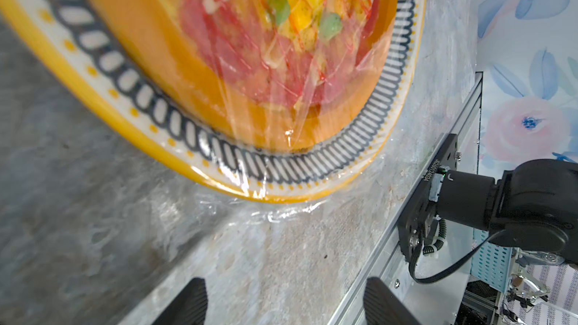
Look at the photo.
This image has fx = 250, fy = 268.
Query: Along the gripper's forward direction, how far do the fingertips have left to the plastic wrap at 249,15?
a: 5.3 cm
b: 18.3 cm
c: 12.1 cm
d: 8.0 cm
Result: a
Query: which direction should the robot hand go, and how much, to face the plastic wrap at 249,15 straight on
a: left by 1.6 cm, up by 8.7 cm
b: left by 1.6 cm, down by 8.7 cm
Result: a
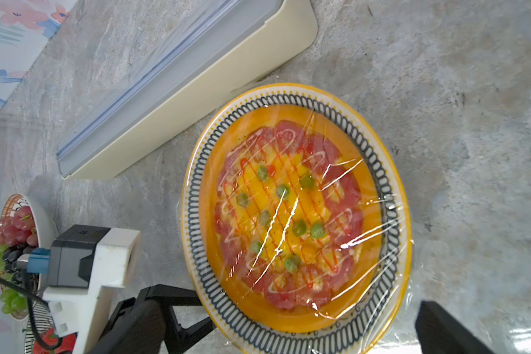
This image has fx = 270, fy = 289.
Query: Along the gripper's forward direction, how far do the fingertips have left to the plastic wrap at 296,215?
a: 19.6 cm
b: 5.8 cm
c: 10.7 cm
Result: c
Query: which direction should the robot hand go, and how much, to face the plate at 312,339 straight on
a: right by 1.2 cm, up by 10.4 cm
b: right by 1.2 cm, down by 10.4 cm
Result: b
